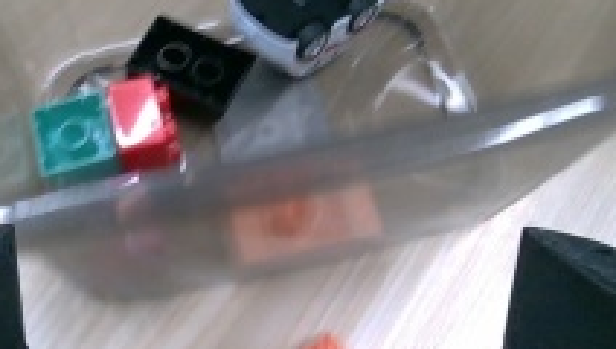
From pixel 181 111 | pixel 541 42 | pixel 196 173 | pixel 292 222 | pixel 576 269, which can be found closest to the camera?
pixel 576 269

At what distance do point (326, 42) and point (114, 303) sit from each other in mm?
137

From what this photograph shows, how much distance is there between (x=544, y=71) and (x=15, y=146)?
0.243 metres

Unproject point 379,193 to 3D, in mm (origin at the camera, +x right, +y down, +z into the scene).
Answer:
(20, 6, 189)

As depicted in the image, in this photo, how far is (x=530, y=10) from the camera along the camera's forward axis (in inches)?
13.38

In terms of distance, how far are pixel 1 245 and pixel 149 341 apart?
0.167 metres

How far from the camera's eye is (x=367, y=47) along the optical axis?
1.035 feet

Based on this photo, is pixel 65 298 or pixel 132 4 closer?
pixel 65 298

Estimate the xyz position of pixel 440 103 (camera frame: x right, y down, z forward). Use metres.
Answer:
(0.059, -0.032, 0.307)

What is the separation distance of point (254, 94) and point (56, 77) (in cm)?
9.3

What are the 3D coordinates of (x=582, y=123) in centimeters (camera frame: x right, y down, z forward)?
(6.0, -1.1, 15.3)

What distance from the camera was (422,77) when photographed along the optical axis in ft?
1.026

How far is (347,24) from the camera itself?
0.269 meters

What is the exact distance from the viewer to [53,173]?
0.800 feet

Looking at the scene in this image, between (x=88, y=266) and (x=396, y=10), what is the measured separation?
208 mm

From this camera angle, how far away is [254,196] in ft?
0.447

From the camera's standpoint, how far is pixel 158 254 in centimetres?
19.0

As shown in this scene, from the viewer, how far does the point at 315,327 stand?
0.253 meters

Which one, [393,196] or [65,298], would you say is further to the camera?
[65,298]

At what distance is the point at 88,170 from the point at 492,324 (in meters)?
0.175

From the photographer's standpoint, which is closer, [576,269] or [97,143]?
[576,269]

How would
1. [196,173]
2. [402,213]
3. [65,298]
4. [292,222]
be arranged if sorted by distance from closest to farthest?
[196,173] < [292,222] < [402,213] < [65,298]

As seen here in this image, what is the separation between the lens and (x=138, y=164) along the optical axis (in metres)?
0.249
